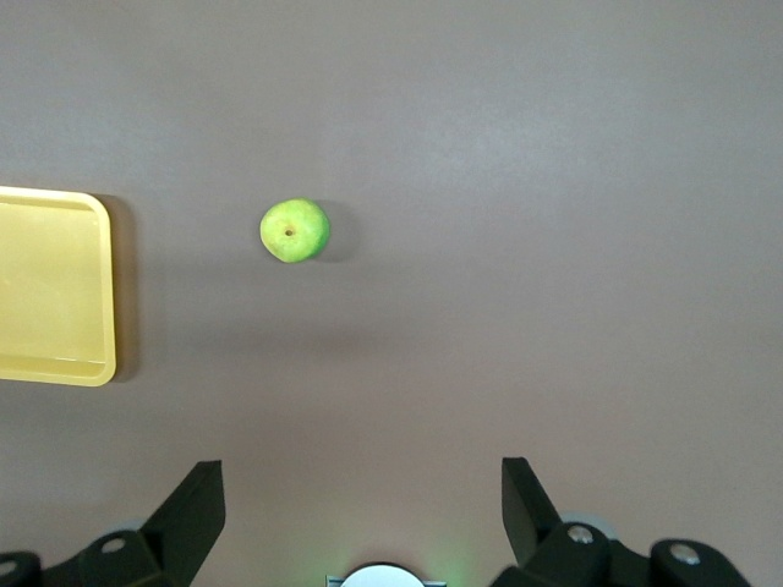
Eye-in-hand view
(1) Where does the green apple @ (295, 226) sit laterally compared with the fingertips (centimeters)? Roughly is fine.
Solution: Probably 10 cm to the left.
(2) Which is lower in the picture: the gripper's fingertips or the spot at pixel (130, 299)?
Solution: The gripper's fingertips are lower in the picture.
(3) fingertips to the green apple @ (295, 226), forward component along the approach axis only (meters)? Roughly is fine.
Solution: 0.41 m more.
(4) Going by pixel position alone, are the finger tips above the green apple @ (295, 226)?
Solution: No.
